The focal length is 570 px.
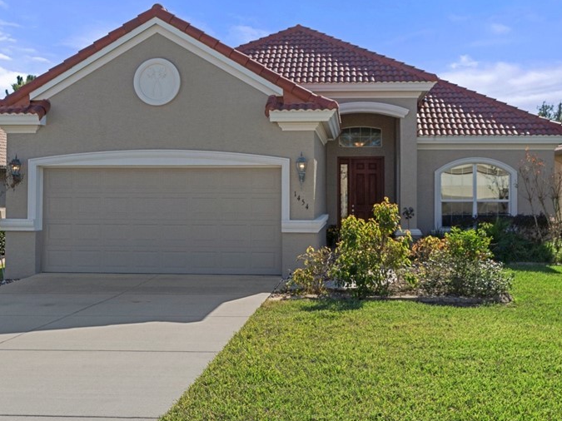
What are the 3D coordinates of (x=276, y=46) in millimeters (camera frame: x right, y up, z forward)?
(-128, 5193, 17765)

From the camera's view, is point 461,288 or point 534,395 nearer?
point 534,395

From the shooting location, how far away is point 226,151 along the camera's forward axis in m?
11.5

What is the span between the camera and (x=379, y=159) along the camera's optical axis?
1725 centimetres

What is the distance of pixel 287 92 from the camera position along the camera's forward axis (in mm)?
11306

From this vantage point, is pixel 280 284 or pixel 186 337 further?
pixel 280 284

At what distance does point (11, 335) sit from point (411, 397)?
543 centimetres

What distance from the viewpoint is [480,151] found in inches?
640

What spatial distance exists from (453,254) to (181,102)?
6040 mm

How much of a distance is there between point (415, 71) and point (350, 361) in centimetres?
1152

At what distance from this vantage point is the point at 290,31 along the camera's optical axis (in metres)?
18.5

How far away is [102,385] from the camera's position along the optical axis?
5.73 metres

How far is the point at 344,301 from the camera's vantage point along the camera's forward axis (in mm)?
9376

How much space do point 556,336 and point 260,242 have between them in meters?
6.28

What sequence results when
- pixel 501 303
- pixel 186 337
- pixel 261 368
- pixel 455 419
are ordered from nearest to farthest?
pixel 455 419 < pixel 261 368 < pixel 186 337 < pixel 501 303

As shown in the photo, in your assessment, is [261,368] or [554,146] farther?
[554,146]

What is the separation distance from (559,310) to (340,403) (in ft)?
16.8

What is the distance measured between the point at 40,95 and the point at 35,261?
3486 mm

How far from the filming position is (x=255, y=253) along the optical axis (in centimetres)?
1195

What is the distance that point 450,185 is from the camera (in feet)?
53.9

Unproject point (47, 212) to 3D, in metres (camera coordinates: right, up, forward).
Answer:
(-4.97, -0.04, 12.26)

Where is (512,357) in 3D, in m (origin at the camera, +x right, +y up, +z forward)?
(2.50, -1.58, 6.18)

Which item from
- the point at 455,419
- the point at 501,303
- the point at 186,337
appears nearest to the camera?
the point at 455,419
